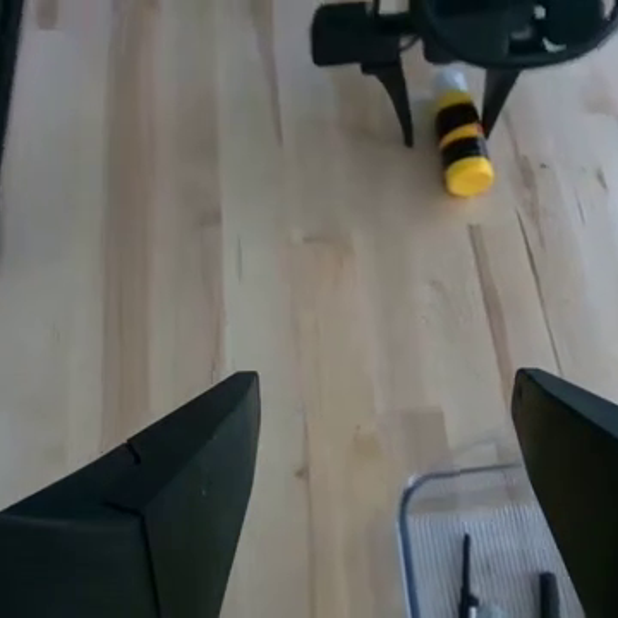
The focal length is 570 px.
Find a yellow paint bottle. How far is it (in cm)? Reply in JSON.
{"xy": [462, 143], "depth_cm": 40.5}
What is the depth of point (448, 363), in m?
0.371
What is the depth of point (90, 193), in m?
0.372
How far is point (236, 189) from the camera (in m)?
0.393
